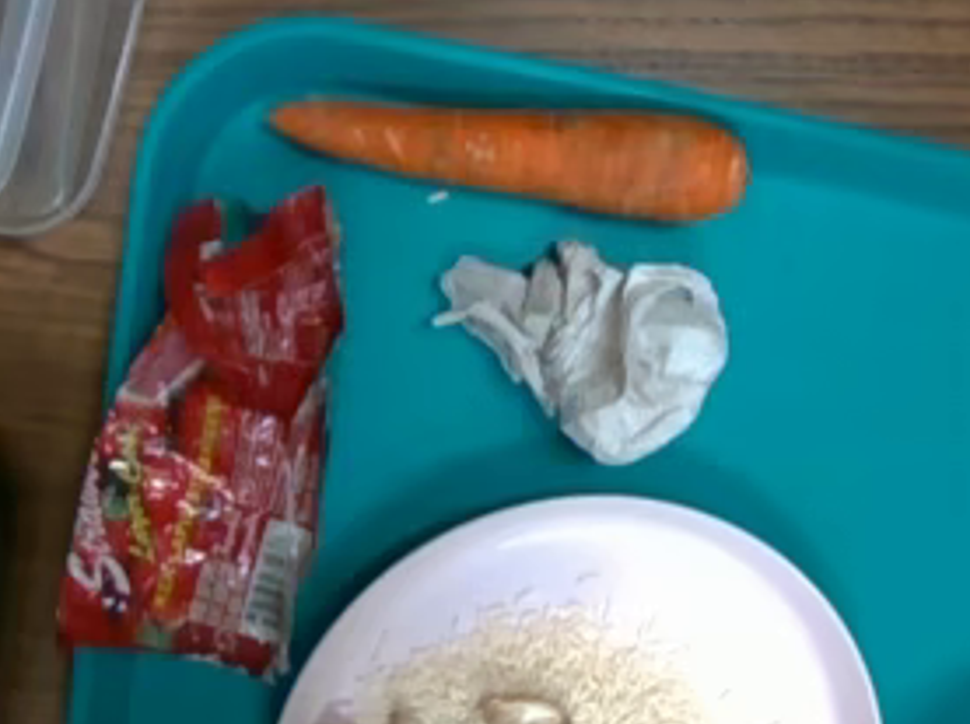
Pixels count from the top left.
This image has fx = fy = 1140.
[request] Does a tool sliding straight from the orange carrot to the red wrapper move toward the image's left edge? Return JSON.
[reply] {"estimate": "yes"}
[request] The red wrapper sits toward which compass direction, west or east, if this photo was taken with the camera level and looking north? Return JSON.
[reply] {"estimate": "west"}
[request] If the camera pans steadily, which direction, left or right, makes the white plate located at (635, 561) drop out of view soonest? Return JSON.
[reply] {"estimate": "left"}
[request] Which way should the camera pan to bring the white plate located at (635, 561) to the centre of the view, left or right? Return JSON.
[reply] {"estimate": "right"}
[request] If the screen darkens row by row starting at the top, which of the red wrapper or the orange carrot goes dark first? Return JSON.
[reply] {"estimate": "the orange carrot"}
